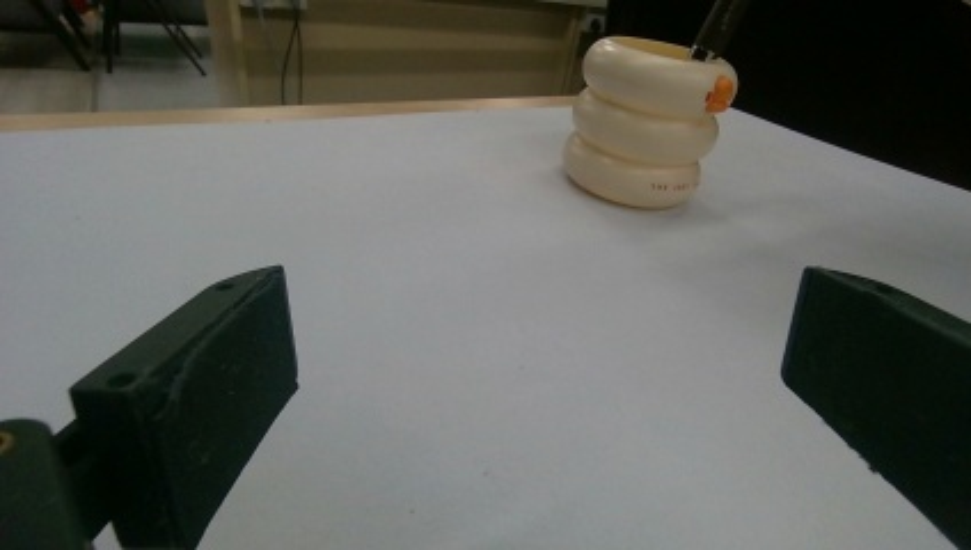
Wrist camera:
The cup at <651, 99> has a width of 9.8 cm.
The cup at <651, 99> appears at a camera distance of 30.7 cm.
